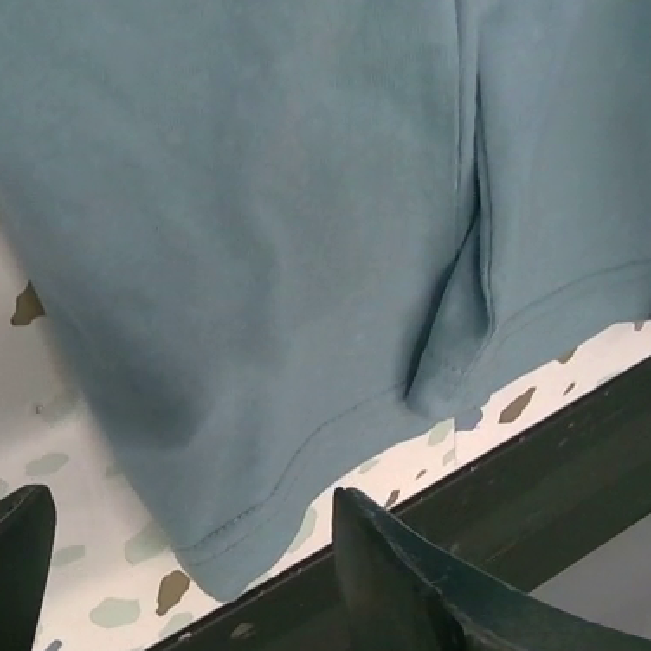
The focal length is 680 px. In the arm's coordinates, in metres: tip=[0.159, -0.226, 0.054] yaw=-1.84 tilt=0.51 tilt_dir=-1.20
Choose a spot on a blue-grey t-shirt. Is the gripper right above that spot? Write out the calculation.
Blue-grey t-shirt: pixel (314, 201)
Going straight down, the gripper lands at: (126, 395)
Offset right in the picture: about 0.055 m
Offset up in the picture: about 0.046 m
Picture right, in the arm's axes = (cos(yaw), sin(yaw)) = (cos(-1.84), sin(-1.84)) = (-0.266, -0.964)
Picture up, in the arm's axes = (-sin(yaw), cos(yaw)) = (0.964, -0.266)
Move = offset right * picture right + offset up * picture up = 0.055 * (-0.266, -0.964) + 0.046 * (0.964, -0.266) = (0.030, -0.065) m
Goal = tip + move = (0.159, -0.226) + (0.030, -0.065) = (0.189, -0.291) m
Length of the move = sqrt(0.030^2 + (-0.065)^2) = 0.072 m
Lined up (within 0.02 m)? 0.072 >= 0.02, so no
